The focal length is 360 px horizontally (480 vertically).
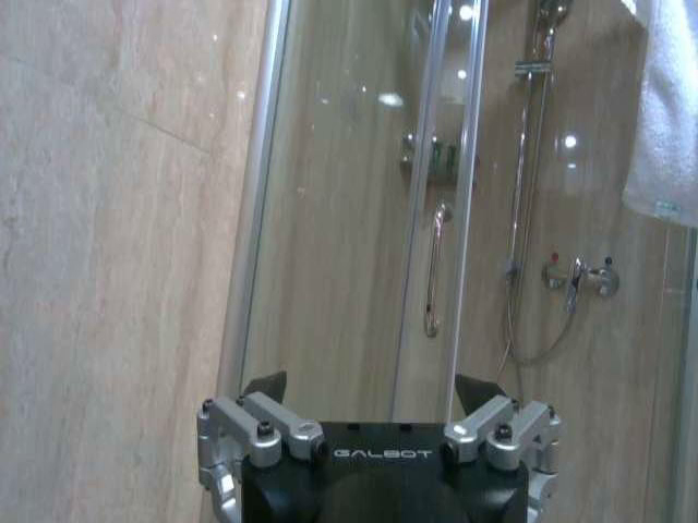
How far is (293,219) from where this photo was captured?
65.6 centimetres

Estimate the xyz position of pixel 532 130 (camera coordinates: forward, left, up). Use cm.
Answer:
(118.6, -59.8, 34.7)

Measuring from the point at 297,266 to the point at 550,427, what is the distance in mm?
530

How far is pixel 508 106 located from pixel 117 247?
3.983 feet

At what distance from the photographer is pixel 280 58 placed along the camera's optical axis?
69.5 centimetres

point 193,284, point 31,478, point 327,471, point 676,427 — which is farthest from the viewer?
point 676,427

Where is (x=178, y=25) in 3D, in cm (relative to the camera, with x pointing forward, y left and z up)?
(54.6, 27.4, 28.2)

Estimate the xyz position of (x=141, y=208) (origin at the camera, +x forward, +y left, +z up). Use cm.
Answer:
(52.9, 32.0, 6.7)

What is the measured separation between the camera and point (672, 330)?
0.936 m

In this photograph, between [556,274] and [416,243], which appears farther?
[556,274]

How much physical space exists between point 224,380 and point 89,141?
365mm

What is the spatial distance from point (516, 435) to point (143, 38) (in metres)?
0.603

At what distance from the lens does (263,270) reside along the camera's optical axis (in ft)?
2.226

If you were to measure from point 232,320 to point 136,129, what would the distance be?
11.47 inches

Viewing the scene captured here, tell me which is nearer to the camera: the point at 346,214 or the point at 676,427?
the point at 346,214

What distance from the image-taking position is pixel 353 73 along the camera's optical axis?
0.629 metres

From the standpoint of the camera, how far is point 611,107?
1.075 m

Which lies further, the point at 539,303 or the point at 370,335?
the point at 539,303

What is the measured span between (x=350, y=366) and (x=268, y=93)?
427 mm

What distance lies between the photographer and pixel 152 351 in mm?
564

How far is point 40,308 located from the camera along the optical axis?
44.4cm

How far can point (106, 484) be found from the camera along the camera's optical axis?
527 mm

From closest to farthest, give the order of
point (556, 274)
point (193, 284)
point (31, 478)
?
point (31, 478) < point (193, 284) < point (556, 274)
